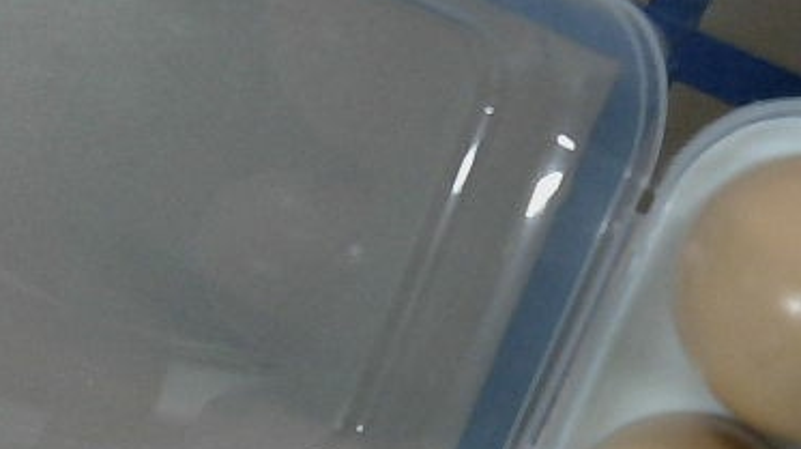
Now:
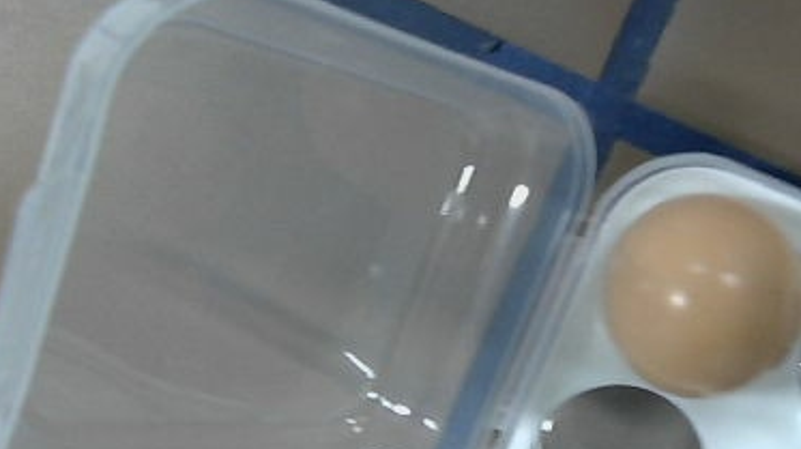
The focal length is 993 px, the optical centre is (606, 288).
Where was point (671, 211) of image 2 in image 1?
moved
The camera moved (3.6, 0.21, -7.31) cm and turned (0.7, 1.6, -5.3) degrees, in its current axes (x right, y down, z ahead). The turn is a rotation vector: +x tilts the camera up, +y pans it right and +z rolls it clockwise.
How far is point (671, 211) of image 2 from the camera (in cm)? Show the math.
Match in image 1: it moved, so can't triangulate
Depth: about 22.2 cm
